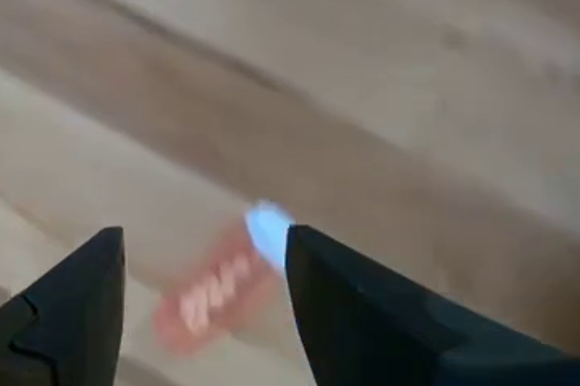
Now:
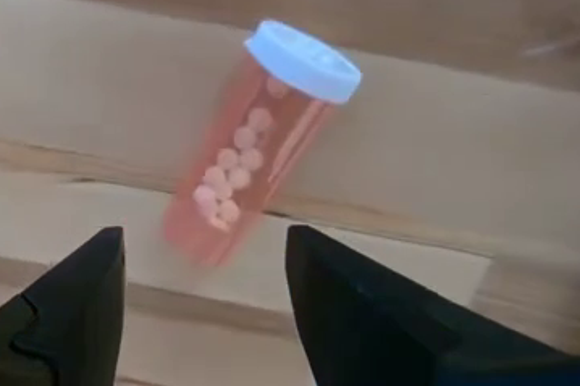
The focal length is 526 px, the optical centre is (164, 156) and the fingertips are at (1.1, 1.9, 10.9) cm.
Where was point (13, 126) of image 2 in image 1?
[67, 213]
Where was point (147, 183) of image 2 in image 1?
[147, 281]
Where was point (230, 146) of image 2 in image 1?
[215, 274]
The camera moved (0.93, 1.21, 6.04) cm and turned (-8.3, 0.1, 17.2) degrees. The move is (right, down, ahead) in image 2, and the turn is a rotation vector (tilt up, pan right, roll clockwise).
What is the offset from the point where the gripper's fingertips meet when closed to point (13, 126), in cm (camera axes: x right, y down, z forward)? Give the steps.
Same point in image 1: (67, 213)
Lens distortion: small
With the camera's turn undone = (67, 213) rotated by (8.3, -0.1, -17.2) degrees = (77, 164)
Disparity in x = 77 - 13 = 64 px
Pixels from centre = 77 - 164 = -87 px
Depth = (focal length * move right - pixels from centre * move ahead) / disparity = (526 * 0.93 - (-87) * 6.04) / 64 = (489.18 - (-525.48)) / 64 = 1014.66 / 64 = 15.9 cm
Right of the camera = (x - centre x) * depth / focal length = (13 - 164) * 15.9 / 526 = -4.6 cm
Down from the camera = (y - centre y) * depth / focal length = (126 - 156) * 15.9 / 526 = -0.9 cm
Offset = (right, down, depth) - fingertips = (-4.6, -0.9, 15.9) - (1.1, 1.9, 10.9) = (-5.7, -2.8, 5.0) cm
Would closing now pinch that exact spot? no
